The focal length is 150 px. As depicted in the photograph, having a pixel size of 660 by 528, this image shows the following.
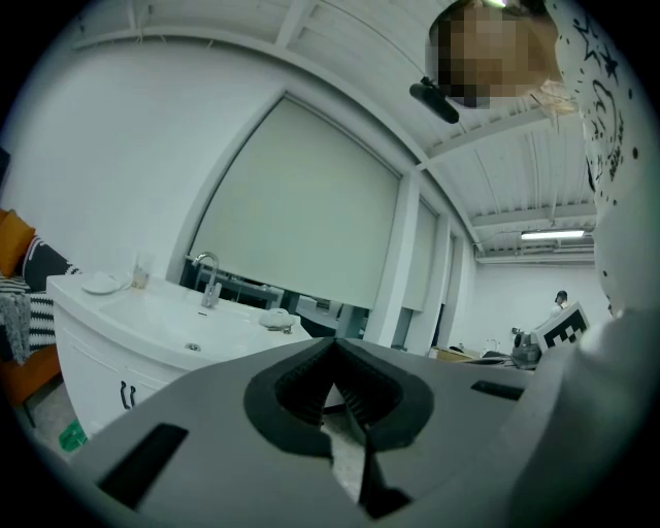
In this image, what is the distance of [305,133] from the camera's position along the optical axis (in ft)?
3.585

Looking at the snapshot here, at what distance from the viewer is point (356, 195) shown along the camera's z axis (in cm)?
134.1

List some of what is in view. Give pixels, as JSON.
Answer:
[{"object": "vanity", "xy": [114, 339]}]

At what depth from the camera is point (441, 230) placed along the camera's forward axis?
2.062 metres

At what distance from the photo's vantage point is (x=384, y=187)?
1.526 meters

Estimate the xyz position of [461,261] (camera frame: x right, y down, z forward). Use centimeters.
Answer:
(240.9, -2.1, 236.8)

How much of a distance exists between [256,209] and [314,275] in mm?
617

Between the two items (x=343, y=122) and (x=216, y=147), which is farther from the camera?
(x=343, y=122)

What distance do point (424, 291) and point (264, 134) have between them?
2.476m

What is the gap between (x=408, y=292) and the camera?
1765mm

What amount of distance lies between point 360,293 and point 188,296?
1243mm

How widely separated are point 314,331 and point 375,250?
116.8 cm

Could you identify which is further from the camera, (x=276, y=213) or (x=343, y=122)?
(x=343, y=122)

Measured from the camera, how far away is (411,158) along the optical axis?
1.530 m

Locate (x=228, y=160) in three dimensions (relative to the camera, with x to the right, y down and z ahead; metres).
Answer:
(-0.663, -0.668, 0.800)

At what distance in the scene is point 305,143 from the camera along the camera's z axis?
1096 mm

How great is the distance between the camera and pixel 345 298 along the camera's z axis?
1298 millimetres

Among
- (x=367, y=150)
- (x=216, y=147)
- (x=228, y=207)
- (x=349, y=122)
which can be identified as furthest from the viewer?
(x=367, y=150)
